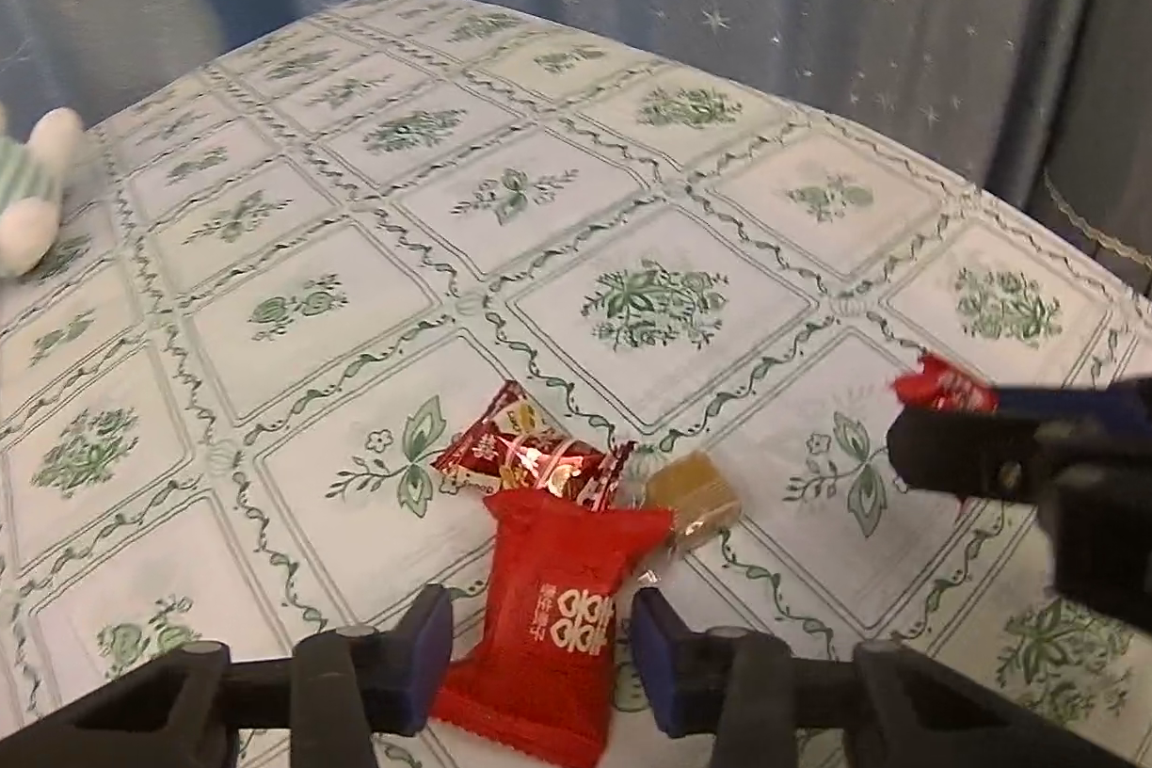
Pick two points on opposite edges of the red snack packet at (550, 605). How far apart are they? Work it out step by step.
Physical span ~ 6.1 cm
Opposite edges: (508, 745), (580, 507)
Apparent span = sqrt((580 - 508)**2 + (745 - 507)**2) = 249 px
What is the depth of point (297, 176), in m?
0.32
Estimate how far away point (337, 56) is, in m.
0.42
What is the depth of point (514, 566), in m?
0.16
